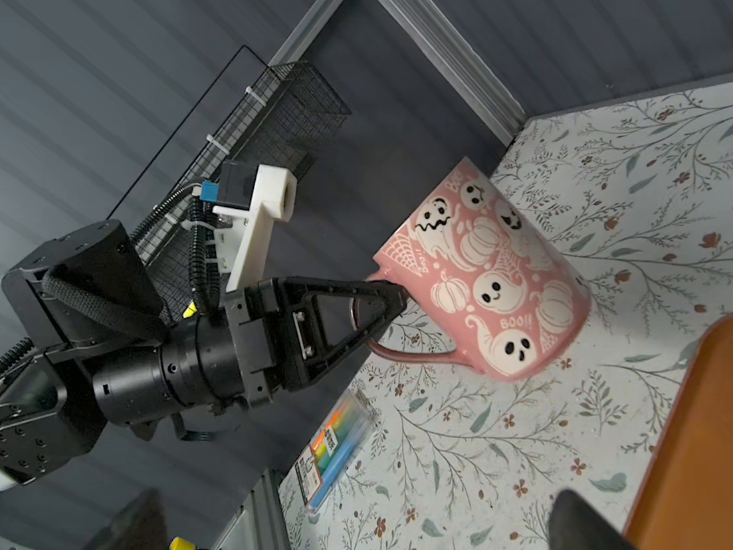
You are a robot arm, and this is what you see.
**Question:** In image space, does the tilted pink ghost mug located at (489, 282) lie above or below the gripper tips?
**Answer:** above

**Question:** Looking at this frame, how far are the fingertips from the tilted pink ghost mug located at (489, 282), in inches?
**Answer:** 7.3

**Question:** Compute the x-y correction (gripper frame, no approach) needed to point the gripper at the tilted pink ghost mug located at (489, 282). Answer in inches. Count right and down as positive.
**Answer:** [3.1, 1.6]

